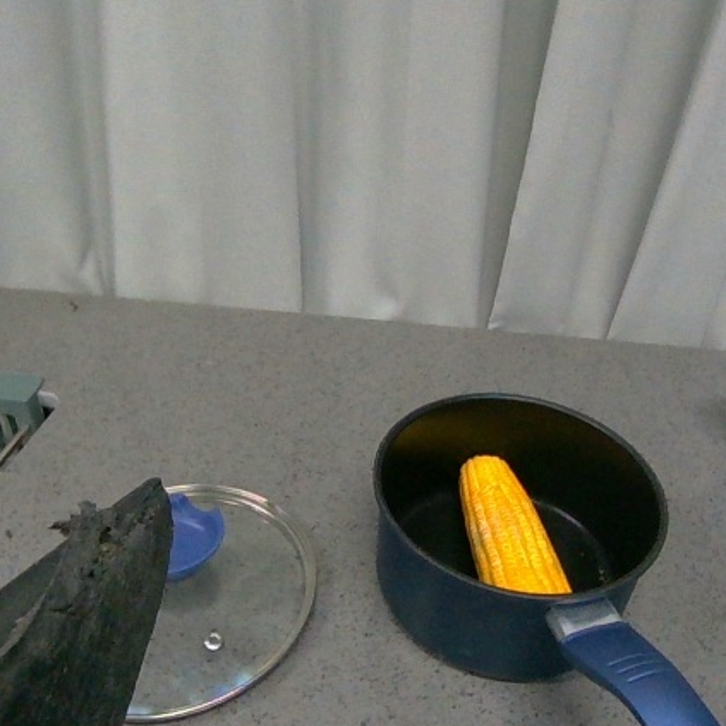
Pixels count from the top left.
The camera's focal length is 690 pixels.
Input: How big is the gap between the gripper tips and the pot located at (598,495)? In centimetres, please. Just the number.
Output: 38.1
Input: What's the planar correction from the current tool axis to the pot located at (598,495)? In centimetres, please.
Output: 12.9 to the right, 22.8 down
